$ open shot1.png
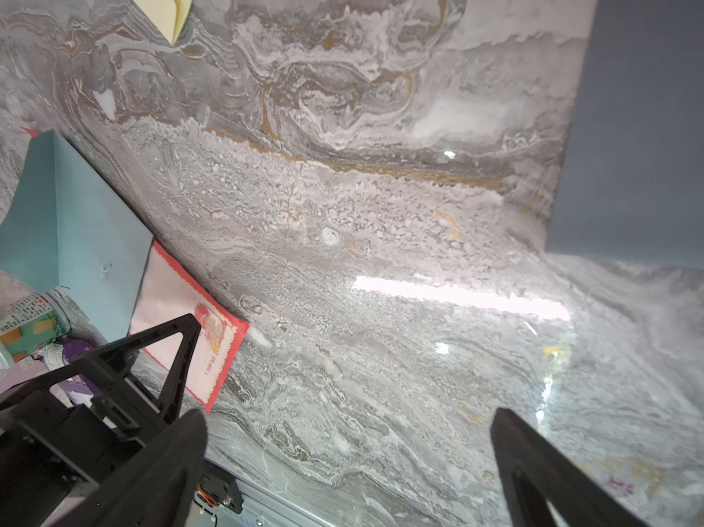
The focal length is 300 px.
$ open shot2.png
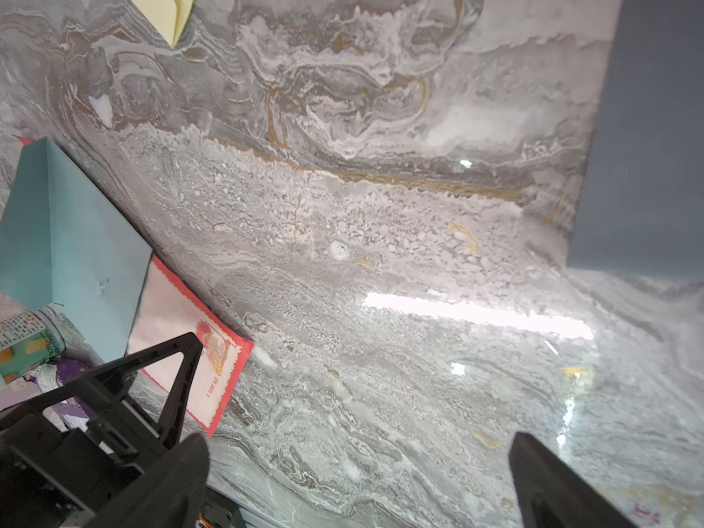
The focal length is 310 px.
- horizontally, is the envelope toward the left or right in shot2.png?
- left
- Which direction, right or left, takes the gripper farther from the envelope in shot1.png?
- right
